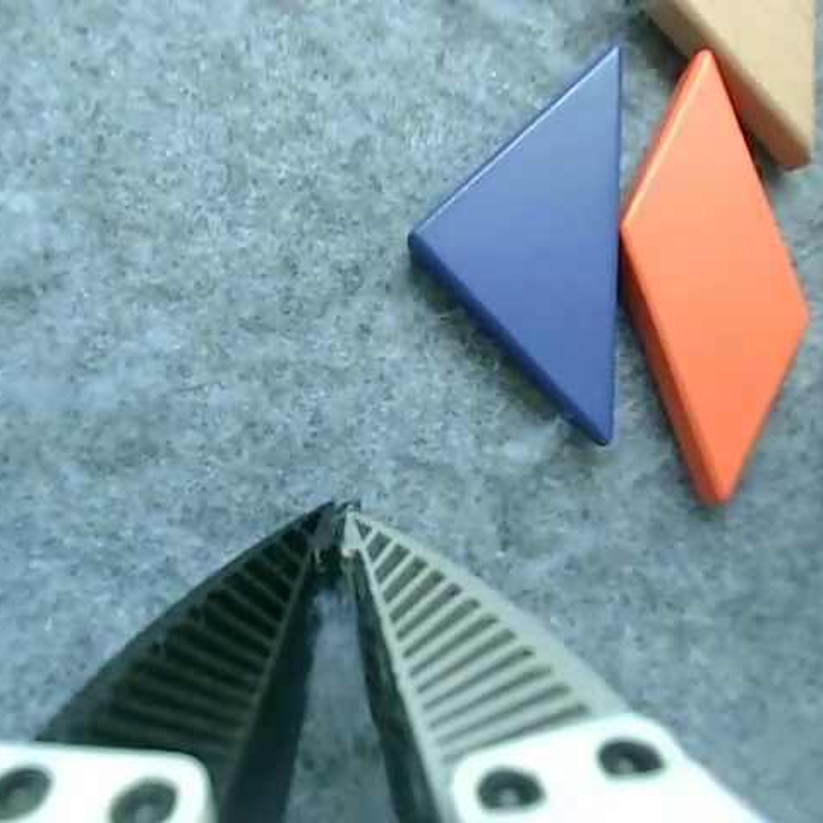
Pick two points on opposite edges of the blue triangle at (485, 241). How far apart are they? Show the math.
Actual size ≈ 3.4 cm
Endpoints: (408, 239), (617, 245)
Size in pixels = √((617 − 408)² + (245 − 239)²) = 209 px
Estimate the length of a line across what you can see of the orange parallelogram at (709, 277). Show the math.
Actual size ≈ 2.7 cm
Endpoints: (627, 308), (786, 249)
Size in pixels = √((786 − 627)² + (308 − 249)²) = 170 px
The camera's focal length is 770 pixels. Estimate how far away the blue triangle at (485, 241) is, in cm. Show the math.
Depth = focal length × actual size / size in pixels = 770 × 3.4 / 209 = 12.5 cm
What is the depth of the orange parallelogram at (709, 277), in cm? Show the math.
Depth = focal length × actual size / size in pixels = 770 × 2.7 / 170 = 12.2 cm
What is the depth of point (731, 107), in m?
0.128
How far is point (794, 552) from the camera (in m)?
0.135
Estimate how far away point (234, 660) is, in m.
0.093
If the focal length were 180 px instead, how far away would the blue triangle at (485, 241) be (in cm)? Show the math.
Depth = focal length × actual size / size in pixels = 180 × 3.4 / 209 = 2.9 cm
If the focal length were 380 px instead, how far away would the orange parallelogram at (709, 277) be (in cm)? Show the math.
Depth = focal length × actual size / size in pixels = 380 × 2.7 / 170 = 6.0 cm
